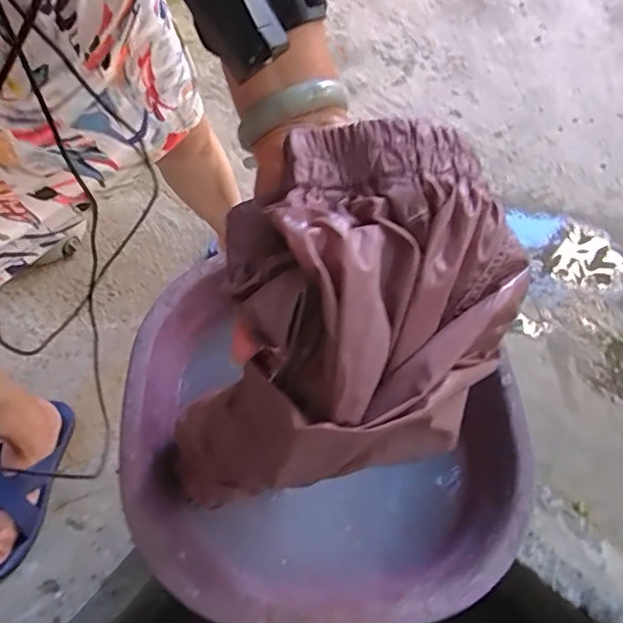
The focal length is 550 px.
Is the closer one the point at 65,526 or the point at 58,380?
the point at 65,526

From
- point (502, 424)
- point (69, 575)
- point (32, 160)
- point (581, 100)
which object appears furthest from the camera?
point (581, 100)

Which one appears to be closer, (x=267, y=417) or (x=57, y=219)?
(x=267, y=417)

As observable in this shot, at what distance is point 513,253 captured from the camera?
0.989 feet

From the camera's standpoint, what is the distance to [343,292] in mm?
247

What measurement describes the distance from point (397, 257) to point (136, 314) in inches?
37.41

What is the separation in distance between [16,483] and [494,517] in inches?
28.71

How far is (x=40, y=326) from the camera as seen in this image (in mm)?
1098

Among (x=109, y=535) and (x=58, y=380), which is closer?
(x=109, y=535)

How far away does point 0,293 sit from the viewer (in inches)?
43.35

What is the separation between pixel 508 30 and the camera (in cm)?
177.9

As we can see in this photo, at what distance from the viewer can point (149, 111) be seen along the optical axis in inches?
24.36

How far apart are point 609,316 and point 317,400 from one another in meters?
1.147

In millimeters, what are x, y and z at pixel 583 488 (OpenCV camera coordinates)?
(503, 328, 1014)

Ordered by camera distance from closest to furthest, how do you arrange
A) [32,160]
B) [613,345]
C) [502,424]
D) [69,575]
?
[502,424] → [32,160] → [69,575] → [613,345]

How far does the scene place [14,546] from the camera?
2.565 ft

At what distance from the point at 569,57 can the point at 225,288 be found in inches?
73.45

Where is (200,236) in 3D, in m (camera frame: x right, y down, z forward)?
(-0.250, -0.168, 1.232)

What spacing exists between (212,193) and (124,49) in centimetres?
34.0

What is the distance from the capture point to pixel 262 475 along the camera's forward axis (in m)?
0.274

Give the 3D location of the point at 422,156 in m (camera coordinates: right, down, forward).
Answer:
(0.058, -0.081, 0.285)

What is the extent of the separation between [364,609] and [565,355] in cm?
98.8

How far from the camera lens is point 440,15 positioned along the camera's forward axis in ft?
5.886
